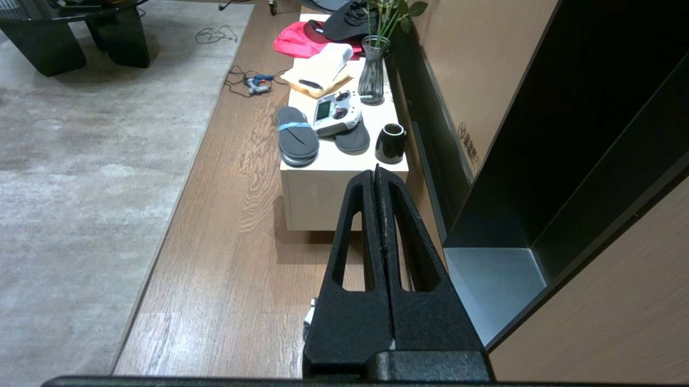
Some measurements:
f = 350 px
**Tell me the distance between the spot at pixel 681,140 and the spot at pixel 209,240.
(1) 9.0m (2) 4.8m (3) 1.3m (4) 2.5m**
3

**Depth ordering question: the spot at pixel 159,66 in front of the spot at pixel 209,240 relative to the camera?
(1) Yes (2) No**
2

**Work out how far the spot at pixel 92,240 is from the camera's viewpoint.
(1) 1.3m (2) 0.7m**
1

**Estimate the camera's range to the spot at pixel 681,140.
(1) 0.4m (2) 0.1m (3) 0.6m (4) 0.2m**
3

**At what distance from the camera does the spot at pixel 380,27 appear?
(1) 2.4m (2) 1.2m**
2

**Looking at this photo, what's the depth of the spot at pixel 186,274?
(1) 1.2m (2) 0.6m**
1

